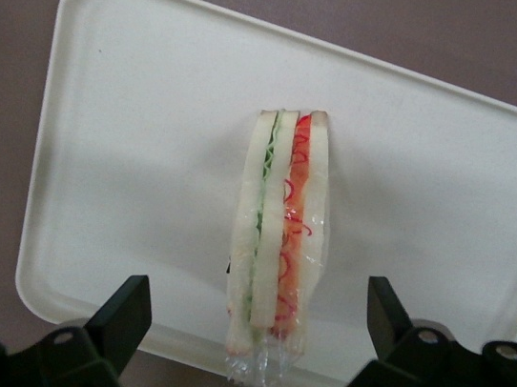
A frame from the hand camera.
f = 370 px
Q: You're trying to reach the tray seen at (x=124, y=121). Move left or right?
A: Left.
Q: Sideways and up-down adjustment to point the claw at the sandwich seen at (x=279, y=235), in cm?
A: Right: 0.7 cm, up: 1.3 cm.
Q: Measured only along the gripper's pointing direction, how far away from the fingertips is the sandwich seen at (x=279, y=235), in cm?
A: ~2.3 cm.
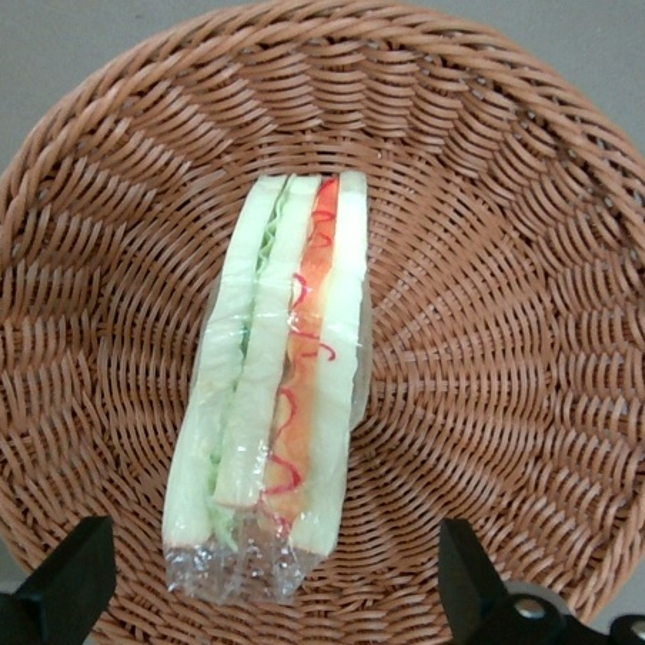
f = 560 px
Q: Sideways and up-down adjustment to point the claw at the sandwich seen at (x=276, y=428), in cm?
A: Left: 0.1 cm, up: 3.0 cm.
